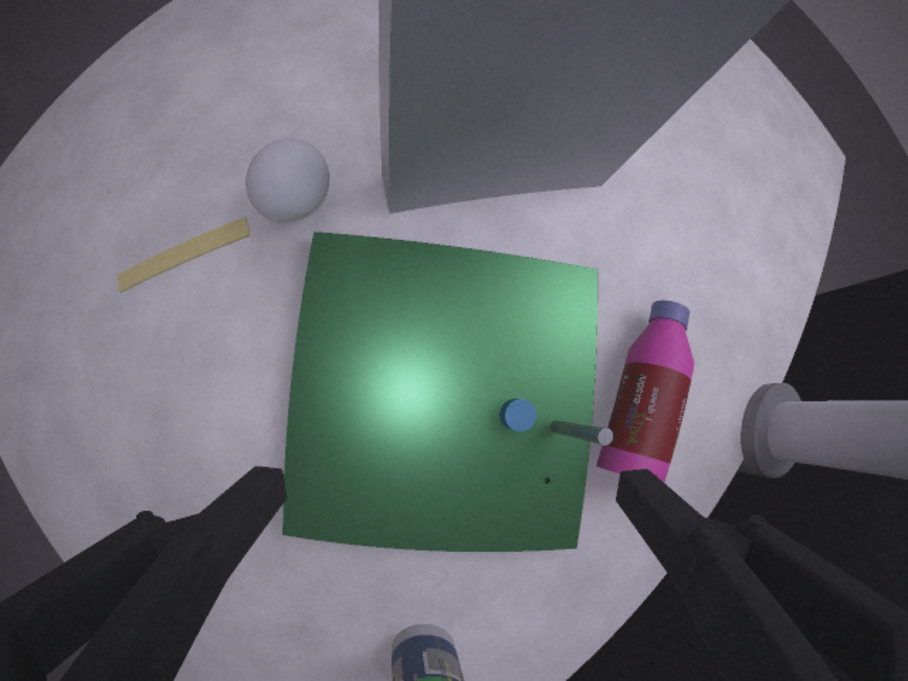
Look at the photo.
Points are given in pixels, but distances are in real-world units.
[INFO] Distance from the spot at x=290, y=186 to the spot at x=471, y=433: 186 mm
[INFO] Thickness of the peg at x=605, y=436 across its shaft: 9 mm
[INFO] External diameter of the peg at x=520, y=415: 20 mm
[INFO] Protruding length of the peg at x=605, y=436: 66 mm
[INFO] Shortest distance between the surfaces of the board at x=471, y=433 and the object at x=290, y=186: 12 mm
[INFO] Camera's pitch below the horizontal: 79 deg
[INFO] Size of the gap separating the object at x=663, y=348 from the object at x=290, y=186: 230 mm
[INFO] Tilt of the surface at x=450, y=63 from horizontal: 90 deg
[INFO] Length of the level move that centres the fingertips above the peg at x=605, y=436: 87 mm
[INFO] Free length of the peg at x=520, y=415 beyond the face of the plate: 14 mm
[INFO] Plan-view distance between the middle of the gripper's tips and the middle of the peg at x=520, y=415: 60 mm
